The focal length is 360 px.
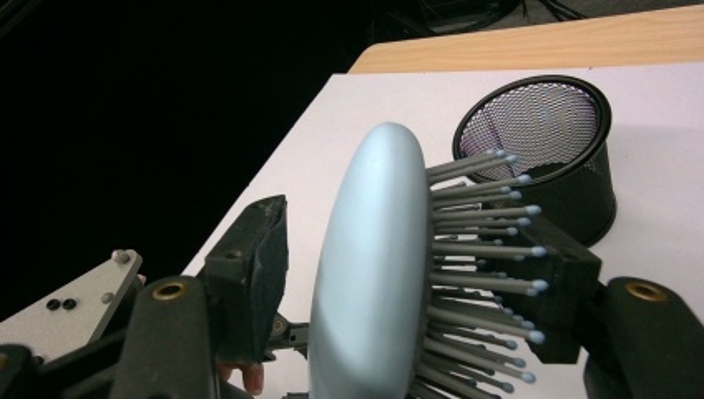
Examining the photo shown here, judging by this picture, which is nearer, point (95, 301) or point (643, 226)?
point (95, 301)

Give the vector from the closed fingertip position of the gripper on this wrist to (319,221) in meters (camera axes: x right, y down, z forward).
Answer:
(-0.047, 0.021, 0.322)

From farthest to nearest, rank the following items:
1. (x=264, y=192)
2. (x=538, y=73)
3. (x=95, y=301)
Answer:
(x=264, y=192), (x=538, y=73), (x=95, y=301)

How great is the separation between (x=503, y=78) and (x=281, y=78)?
1.023 m

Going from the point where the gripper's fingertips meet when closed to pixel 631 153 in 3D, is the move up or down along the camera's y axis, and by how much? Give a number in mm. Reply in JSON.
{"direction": "up", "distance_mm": 41}

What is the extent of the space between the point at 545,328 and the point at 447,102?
1.259ft

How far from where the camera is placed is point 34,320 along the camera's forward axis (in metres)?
0.142

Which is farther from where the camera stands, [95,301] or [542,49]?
[542,49]

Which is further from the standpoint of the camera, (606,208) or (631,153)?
(631,153)

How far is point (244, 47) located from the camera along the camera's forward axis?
3.804ft

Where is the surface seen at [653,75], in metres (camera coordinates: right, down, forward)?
(0.253, -0.103, 0.300)

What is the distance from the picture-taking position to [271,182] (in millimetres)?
546

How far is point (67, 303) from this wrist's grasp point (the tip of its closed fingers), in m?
0.131

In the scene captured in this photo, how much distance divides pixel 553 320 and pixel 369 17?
1.597 m

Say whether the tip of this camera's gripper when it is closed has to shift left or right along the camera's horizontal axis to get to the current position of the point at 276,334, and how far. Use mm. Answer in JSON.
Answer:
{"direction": "left", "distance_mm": 47}

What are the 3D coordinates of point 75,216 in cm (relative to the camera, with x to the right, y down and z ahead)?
(-68.9, 4.6, 89.4)

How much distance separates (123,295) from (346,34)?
59.88 inches

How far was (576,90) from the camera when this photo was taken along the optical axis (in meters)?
0.220

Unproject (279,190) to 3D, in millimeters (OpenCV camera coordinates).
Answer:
(-103, -12, 521)

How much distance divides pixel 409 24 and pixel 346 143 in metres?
1.192

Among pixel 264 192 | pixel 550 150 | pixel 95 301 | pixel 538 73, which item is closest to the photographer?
pixel 95 301

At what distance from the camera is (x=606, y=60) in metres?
0.360

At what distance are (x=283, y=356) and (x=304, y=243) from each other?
0.126 m

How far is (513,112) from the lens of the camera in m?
0.258

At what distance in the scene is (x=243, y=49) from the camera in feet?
3.799

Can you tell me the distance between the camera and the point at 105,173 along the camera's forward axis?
0.928 meters

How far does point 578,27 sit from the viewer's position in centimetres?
40.5
